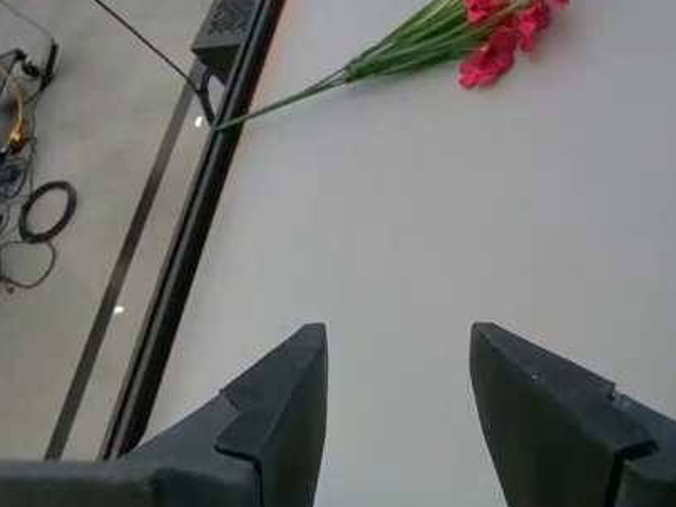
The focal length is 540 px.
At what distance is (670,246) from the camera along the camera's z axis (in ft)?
0.983

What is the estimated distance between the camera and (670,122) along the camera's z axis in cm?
33.0

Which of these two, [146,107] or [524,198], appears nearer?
[524,198]

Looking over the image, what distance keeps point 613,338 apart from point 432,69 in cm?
25.3

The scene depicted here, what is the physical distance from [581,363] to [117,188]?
2.009m

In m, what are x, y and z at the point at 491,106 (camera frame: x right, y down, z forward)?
(0.112, -0.107, 0.395)

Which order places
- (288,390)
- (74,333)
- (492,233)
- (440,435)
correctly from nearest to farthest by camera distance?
(288,390), (440,435), (492,233), (74,333)

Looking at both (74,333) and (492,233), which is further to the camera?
(74,333)

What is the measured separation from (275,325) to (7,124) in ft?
8.583

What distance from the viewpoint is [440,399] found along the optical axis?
318mm

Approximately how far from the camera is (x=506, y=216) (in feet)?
1.155

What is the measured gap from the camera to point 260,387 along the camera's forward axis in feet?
0.249

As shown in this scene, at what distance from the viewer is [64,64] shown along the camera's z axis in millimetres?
2627

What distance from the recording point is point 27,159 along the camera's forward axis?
2.410 m

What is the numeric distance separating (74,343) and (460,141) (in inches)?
67.98

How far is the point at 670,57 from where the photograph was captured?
34.9 cm

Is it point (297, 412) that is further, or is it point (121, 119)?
point (121, 119)

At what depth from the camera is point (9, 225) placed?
88.44 inches

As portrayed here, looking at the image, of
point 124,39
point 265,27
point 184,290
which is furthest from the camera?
point 124,39

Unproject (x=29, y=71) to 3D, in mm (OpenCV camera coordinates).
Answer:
(-1491, -881, 2648)

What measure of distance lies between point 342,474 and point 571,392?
0.909ft

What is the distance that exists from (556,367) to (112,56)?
276.1cm

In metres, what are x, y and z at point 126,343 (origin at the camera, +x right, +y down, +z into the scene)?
(-0.652, 0.279, 1.677)
